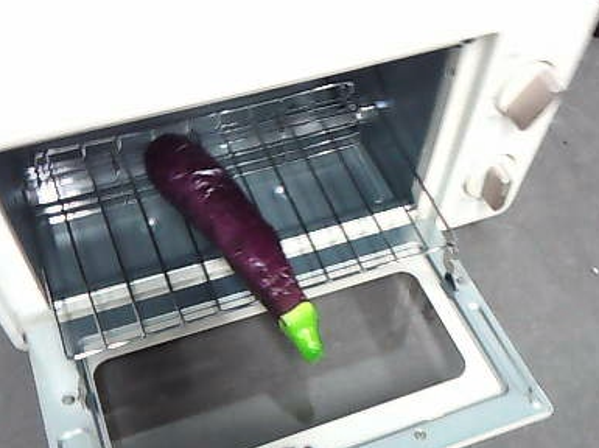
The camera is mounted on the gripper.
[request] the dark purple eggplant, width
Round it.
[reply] 0.03 meters
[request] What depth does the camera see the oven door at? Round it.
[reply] 0.48 meters
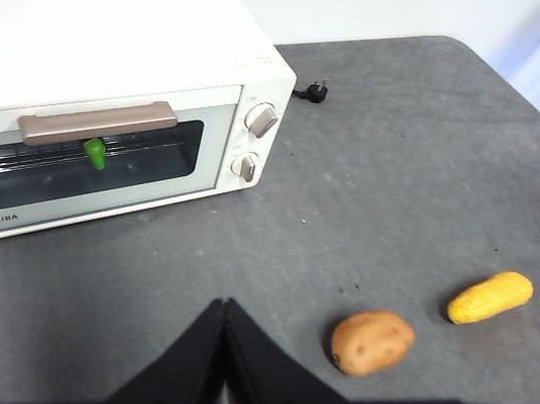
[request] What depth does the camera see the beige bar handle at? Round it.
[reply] 0.40 meters
